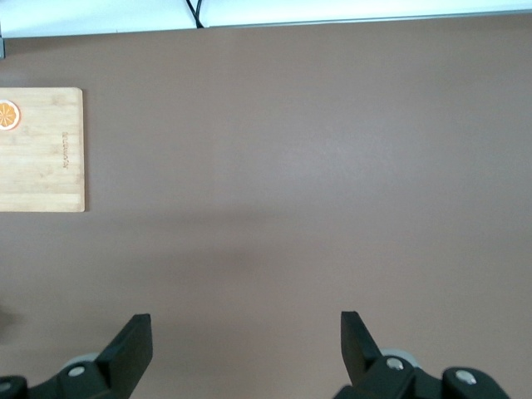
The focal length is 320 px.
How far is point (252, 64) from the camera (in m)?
0.60
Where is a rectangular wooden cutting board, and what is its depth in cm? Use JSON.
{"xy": [41, 132], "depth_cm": 61.8}
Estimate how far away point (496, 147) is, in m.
0.59
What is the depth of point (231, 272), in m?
0.63
